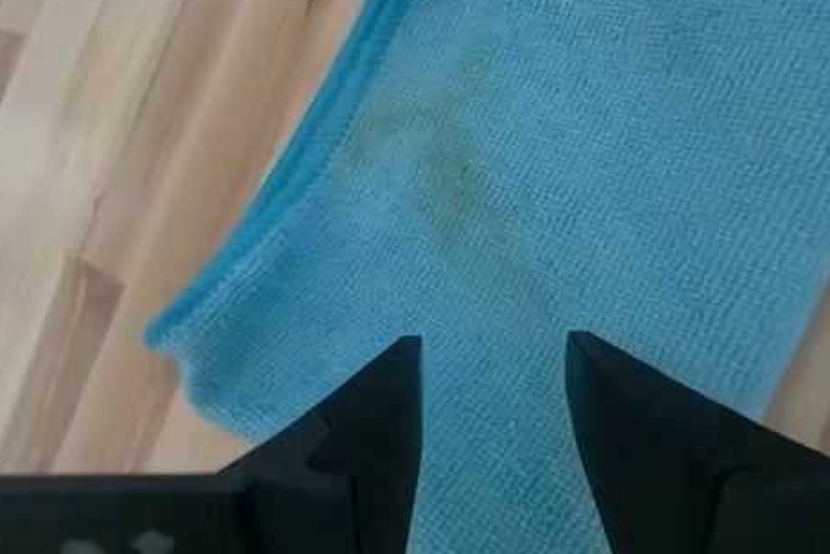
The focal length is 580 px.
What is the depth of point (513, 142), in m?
0.161
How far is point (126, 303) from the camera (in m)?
0.216
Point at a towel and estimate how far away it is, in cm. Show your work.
Position in the image: (594, 146)
Opposite edges: (353, 30), (811, 313)
Size in pixels = √((811 − 353)² + (313 − 30)²) = 538 px
True size ≈ 15.1 cm
Distance from the camera = focal length × true size / size in pixels = 580 × 15.1 / 538 = 16.3 cm
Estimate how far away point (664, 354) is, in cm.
13.6
